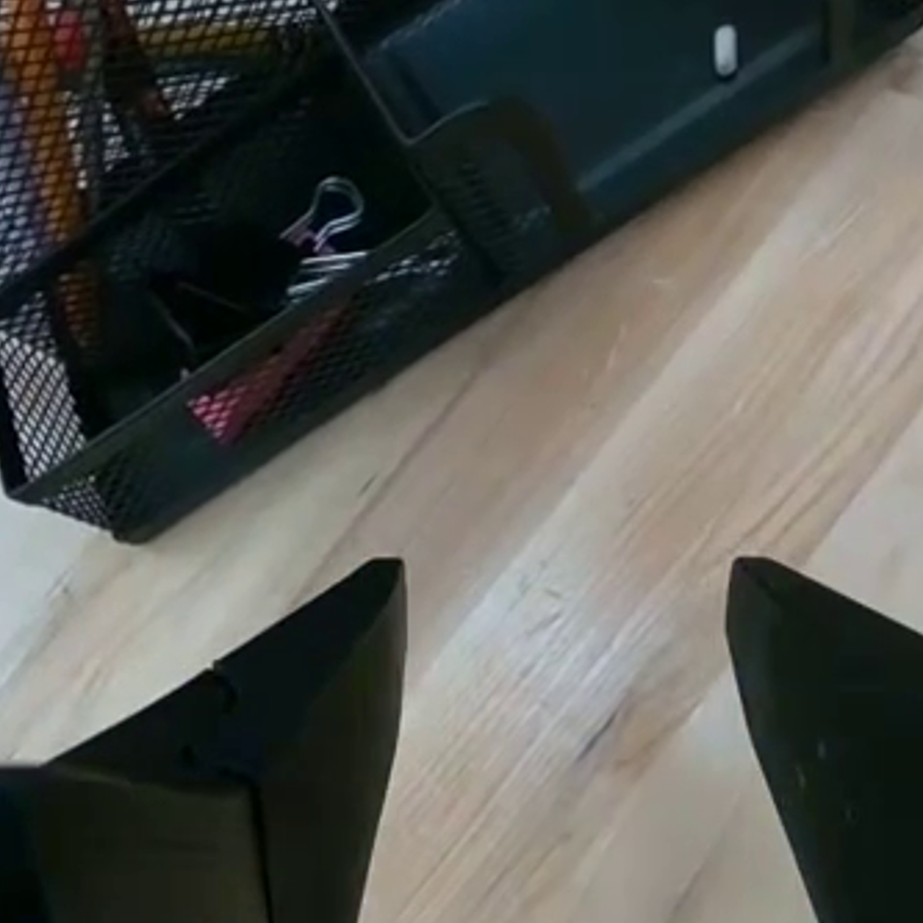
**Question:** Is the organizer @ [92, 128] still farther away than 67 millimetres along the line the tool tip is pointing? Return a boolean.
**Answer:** true

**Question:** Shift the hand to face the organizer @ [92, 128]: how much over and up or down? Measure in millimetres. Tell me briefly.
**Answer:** It needs 90 millimetres to the left and 54 millimetres up.

